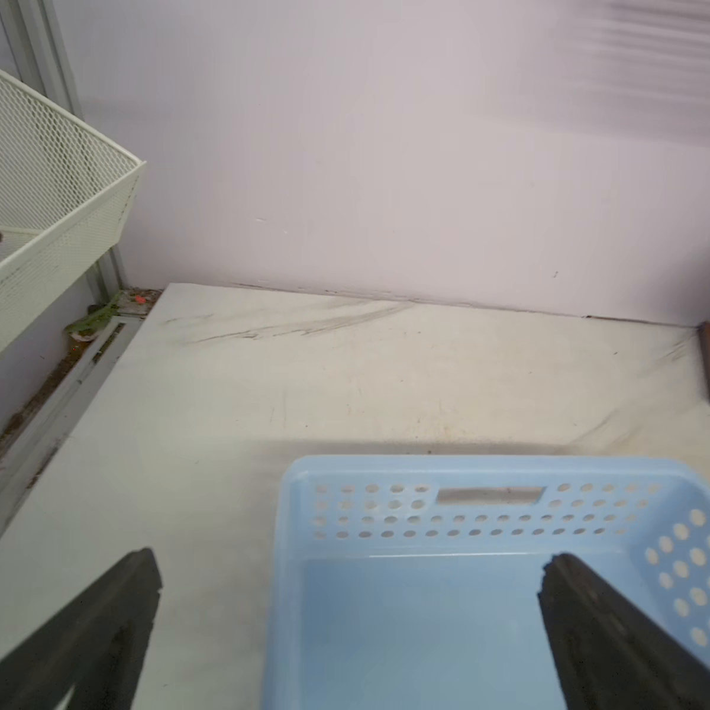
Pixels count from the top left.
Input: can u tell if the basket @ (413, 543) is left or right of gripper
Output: right
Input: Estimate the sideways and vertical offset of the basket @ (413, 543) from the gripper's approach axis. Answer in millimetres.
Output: 40 right / 148 down
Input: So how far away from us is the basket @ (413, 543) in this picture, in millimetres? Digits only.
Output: 275
